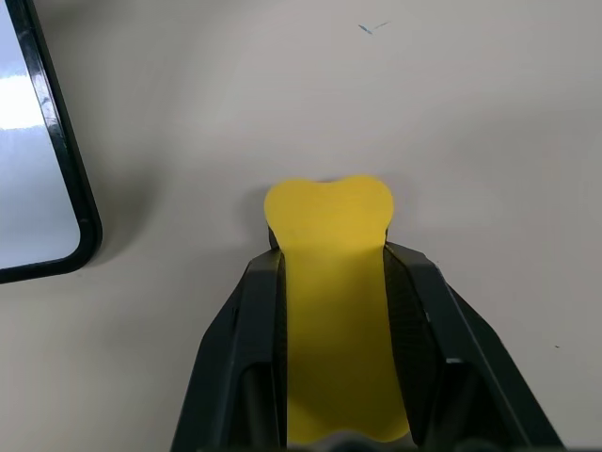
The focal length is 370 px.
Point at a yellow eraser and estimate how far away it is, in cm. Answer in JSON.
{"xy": [330, 283], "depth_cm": 9.1}
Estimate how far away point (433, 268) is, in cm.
7.5
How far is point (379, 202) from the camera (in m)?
0.099
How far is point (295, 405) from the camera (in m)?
0.082
